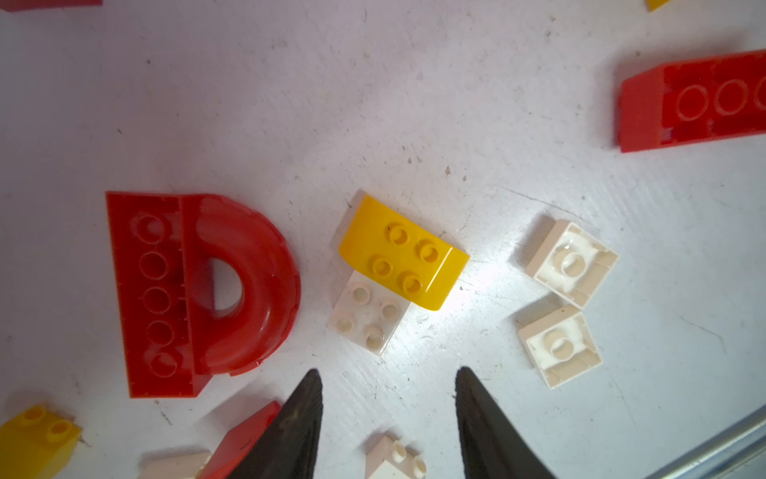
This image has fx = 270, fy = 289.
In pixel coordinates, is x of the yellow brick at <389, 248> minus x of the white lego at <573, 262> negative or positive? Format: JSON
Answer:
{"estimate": "negative"}
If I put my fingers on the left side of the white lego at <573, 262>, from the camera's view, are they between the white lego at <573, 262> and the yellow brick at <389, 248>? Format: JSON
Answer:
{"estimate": "yes"}
